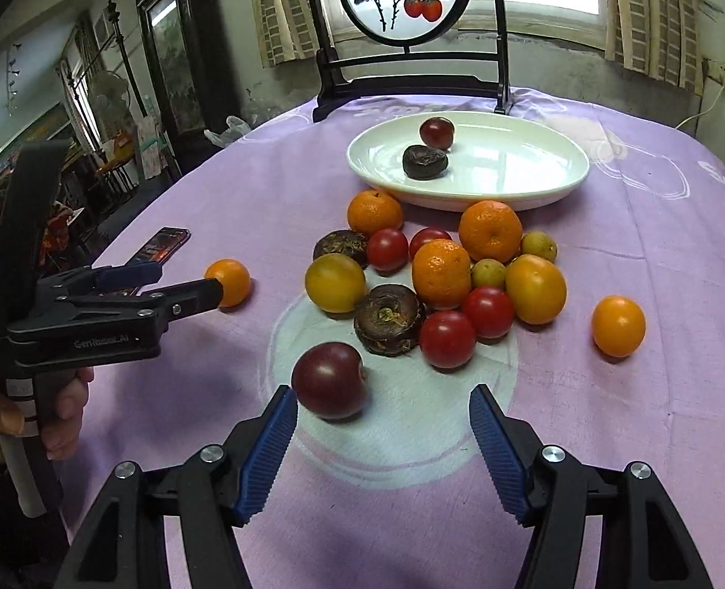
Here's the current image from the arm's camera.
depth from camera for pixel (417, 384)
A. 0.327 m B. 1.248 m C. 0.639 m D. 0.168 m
D
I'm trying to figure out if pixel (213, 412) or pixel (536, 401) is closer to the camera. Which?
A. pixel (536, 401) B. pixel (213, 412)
A
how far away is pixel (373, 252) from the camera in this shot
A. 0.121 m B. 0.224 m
B
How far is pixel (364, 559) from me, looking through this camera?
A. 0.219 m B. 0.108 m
B
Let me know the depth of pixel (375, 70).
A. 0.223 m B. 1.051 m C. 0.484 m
B
